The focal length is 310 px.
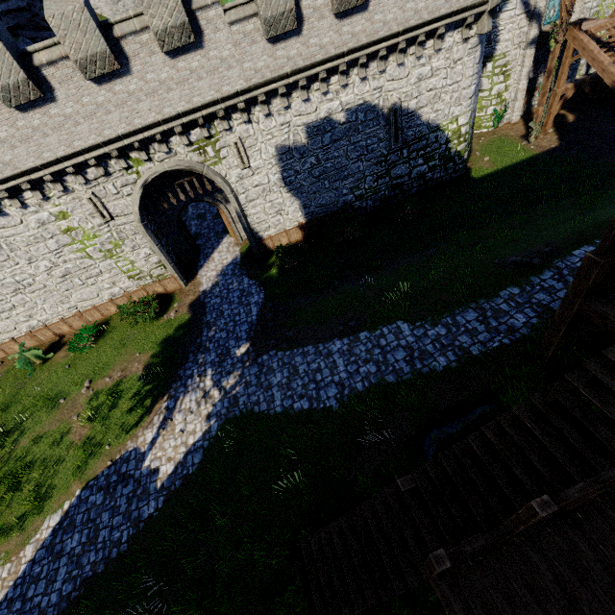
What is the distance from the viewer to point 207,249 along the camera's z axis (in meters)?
21.6

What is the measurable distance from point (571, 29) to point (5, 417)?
36.7 meters

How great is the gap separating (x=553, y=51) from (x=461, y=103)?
6.24m

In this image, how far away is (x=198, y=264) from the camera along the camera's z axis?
20.5 metres

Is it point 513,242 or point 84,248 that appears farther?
point 84,248

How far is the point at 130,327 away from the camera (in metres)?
17.8

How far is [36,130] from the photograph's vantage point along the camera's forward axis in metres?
12.2

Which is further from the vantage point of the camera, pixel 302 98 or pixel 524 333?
pixel 302 98

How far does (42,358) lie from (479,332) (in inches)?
866

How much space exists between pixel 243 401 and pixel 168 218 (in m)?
12.6

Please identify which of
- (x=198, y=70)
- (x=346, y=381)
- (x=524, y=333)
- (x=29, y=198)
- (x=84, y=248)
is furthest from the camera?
(x=84, y=248)

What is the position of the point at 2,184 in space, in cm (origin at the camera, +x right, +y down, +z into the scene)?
(-1294, -524, 1304)

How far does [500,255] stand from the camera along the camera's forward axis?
12.6m

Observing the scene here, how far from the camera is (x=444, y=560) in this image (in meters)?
3.45

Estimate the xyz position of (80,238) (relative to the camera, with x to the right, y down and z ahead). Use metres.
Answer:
(-11.62, -3.51, 15.72)

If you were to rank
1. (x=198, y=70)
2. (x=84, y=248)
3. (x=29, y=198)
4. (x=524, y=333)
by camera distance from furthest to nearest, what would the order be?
(x=84, y=248) > (x=29, y=198) > (x=198, y=70) > (x=524, y=333)

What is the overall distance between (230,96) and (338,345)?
11709 mm

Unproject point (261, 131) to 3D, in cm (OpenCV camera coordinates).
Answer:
(-224, -865, 1508)

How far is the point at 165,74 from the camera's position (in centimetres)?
1227

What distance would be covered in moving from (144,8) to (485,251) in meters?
15.9

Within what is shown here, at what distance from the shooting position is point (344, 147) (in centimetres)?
1681

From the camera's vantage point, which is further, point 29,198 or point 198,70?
point 29,198

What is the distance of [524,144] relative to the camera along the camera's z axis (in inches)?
820
